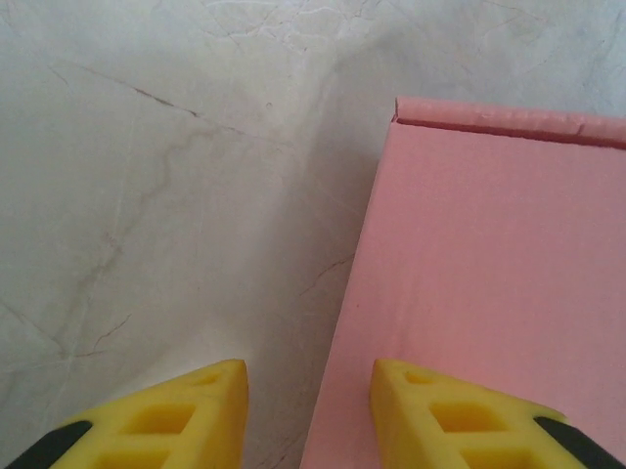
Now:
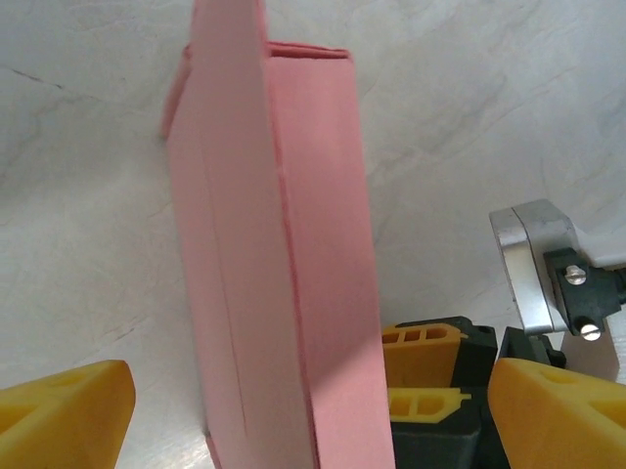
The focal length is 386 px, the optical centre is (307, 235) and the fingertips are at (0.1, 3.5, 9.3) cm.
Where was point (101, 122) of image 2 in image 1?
[244, 164]
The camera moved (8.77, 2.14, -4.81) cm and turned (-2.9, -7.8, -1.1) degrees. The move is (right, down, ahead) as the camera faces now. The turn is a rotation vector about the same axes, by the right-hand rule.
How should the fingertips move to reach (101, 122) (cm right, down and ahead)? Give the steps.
Match in image 1: (244, 164)
Lens distortion: small
Without the rotation = (244, 164) rotated by (2.9, 7.8, 1.1) degrees = (298, 144)
Disparity in x = 298 - 101 = 197 px
Pixels from centre = 298 - 307 = -9 px
Depth = (focal length * move right - pixels from centre * move ahead) / disparity = (386 * 8.77 - (-9) * (-4.81)) / 197 = (3385.22 - 43.29) / 197 = 3341.93 / 197 = 17.0 cm
Right of the camera ~ -9.2 cm
Down from the camera ~ -5.1 cm
Offset = (right, down, depth) - fingertips = (-9.2, -5.1, 17.0) - (0.1, 3.5, 9.3) = (-9.3, -8.6, 7.7) cm
Is that point where the fingertips would close? no
